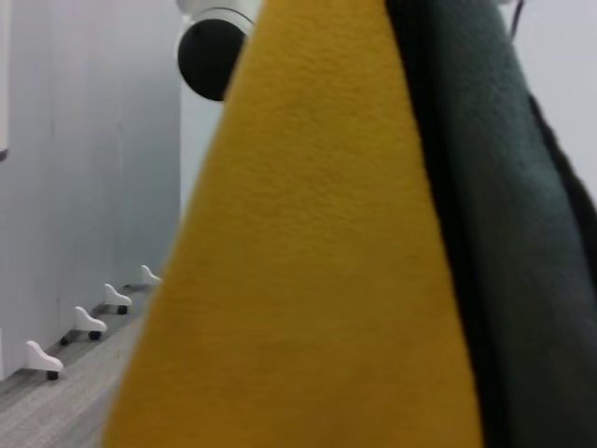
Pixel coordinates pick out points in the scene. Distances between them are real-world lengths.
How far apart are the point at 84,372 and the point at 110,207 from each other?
73.0 cm

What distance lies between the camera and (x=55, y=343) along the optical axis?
6.932 ft

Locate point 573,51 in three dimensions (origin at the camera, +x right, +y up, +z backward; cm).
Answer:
(30.9, 20.0, -65.8)

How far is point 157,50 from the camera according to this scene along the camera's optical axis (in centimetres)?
250.3

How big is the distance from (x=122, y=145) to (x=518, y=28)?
2105 mm

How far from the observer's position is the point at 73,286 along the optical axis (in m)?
2.18

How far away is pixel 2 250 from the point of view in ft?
5.67

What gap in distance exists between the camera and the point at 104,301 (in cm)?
248.1

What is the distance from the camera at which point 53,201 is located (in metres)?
1.98

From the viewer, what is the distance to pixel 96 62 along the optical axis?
7.190ft

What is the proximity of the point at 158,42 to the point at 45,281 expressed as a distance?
1.15 meters

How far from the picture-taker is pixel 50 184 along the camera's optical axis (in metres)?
1.95

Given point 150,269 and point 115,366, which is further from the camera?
point 150,269

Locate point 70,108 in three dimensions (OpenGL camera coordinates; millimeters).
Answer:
(-841, 419, -2045)

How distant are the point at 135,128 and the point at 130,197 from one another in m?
0.32

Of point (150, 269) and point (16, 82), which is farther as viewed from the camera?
point (150, 269)

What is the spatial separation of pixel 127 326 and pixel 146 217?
0.55 metres

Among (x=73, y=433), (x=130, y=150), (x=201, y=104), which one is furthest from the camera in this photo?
(x=130, y=150)

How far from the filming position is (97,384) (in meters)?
1.89

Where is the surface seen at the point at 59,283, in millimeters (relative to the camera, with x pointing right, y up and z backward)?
(-893, -210, -2072)

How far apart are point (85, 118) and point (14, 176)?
472 mm

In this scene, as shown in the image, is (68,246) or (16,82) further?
(68,246)

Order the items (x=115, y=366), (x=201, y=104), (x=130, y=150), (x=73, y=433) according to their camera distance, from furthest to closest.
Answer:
(x=130, y=150), (x=115, y=366), (x=73, y=433), (x=201, y=104)
